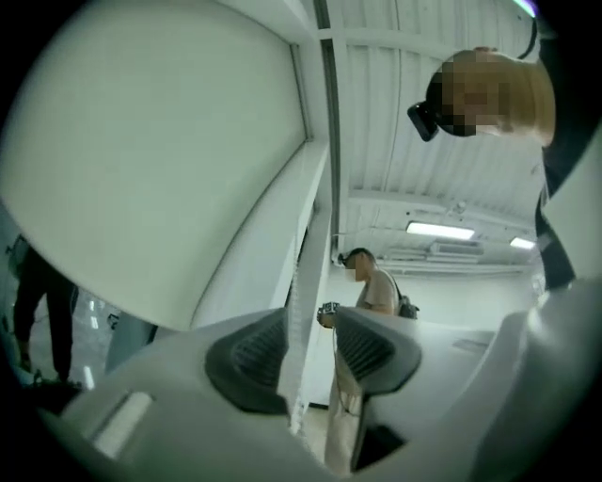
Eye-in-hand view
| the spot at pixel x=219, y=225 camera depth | 35.1 centimetres. |
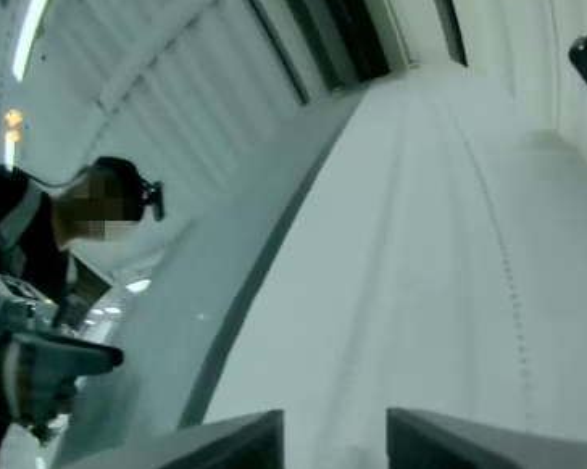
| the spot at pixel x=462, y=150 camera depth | 28.7 centimetres. |
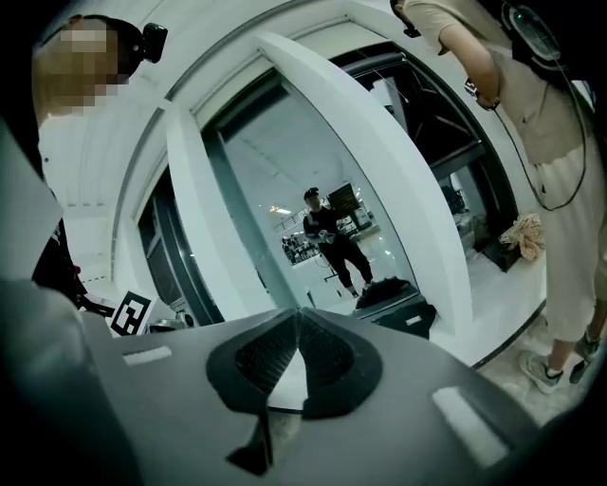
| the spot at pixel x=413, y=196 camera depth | 36.5 centimetres. |
